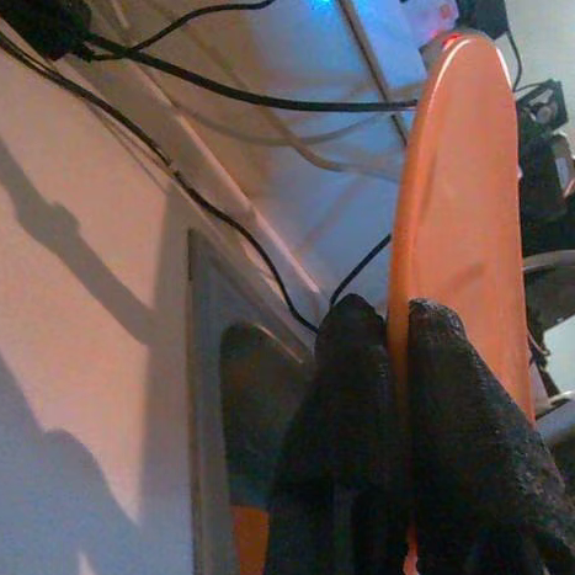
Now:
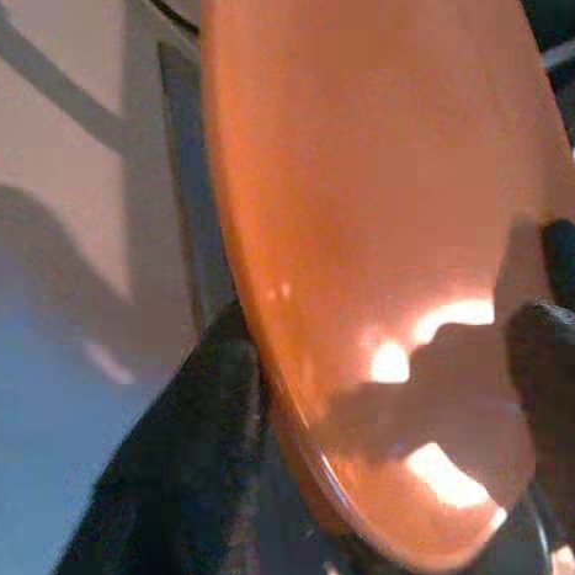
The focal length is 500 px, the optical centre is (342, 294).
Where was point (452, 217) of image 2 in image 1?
hidden
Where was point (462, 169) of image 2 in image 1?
hidden
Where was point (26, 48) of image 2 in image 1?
[87, 255]
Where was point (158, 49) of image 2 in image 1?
[186, 238]
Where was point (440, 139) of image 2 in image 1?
hidden
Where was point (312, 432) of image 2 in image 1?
out of view
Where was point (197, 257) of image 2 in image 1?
[200, 447]
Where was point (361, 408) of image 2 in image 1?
out of view
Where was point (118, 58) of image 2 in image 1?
[155, 251]
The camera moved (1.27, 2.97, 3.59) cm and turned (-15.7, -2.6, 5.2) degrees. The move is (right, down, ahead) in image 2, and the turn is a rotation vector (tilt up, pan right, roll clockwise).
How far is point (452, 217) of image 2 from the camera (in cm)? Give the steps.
Match in image 1: hidden, so can't triangulate
Depth ~ 16.7 cm
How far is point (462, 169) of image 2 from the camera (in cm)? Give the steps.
Match in image 1: hidden, so can't triangulate
Depth ~ 18.4 cm
